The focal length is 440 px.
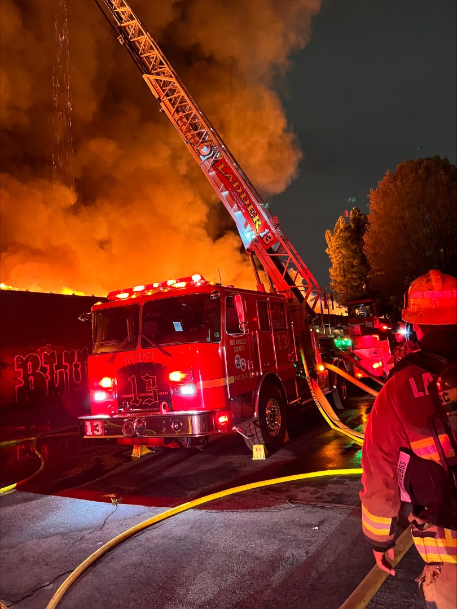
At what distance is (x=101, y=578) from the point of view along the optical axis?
333cm

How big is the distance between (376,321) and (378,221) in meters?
13.3

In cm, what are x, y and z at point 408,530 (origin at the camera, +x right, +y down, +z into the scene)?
(134, 168, 330)

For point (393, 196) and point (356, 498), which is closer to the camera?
point (356, 498)

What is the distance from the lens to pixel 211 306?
18.8 feet

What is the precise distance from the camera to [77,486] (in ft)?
18.8

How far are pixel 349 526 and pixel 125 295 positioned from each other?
4123 millimetres

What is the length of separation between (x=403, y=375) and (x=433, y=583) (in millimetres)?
731

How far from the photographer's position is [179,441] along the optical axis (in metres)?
6.57

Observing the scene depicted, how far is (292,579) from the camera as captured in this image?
10.1ft

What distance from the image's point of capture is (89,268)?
17078mm

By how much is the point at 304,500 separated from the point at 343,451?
191 centimetres

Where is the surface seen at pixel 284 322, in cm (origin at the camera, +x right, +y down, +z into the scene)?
(95, 31, 758)

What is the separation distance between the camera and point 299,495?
4.66 meters

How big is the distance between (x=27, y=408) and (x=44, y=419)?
0.51m

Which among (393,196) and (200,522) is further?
(393,196)

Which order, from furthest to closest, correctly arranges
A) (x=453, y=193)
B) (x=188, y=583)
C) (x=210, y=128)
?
(x=453, y=193) → (x=210, y=128) → (x=188, y=583)

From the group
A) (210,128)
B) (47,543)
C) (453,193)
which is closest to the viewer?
(47,543)

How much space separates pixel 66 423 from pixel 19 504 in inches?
221

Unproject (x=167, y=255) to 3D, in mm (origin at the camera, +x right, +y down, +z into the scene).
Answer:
(-2510, -2032, 18344)

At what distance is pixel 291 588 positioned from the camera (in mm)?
2975

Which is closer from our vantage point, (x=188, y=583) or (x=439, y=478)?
(x=439, y=478)

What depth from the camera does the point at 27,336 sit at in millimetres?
10836
